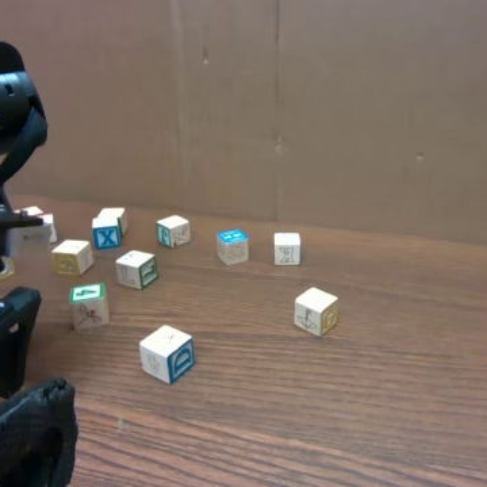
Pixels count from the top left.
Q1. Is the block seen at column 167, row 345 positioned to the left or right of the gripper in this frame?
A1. left

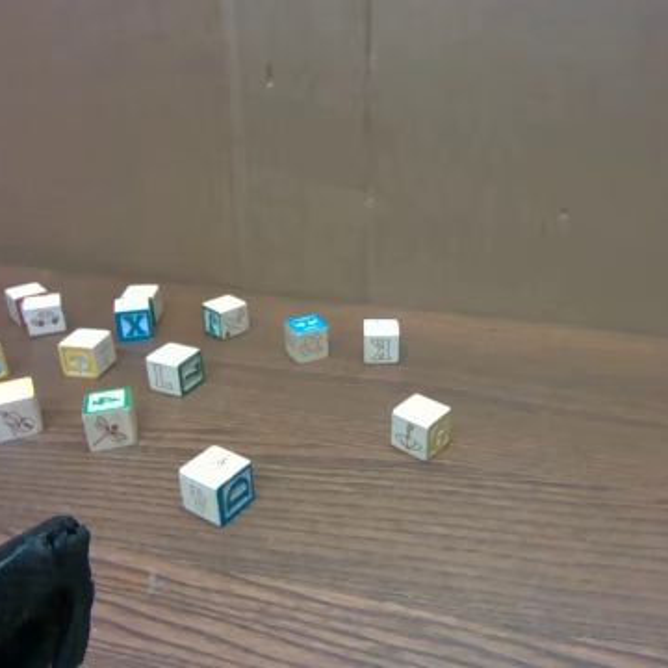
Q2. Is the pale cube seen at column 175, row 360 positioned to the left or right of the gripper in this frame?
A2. left

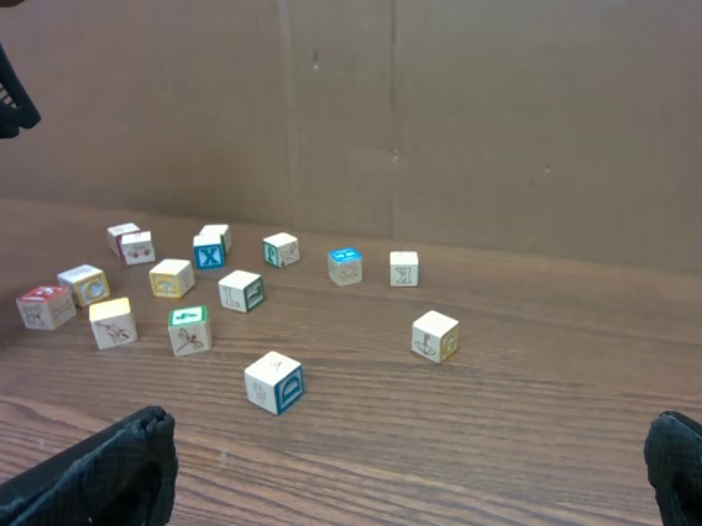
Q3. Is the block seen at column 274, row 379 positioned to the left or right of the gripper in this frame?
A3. left

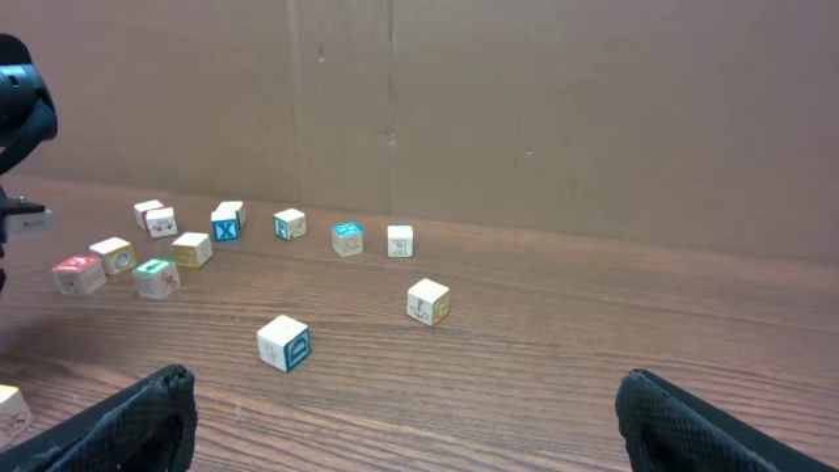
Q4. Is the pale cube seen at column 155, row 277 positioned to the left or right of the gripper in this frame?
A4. left

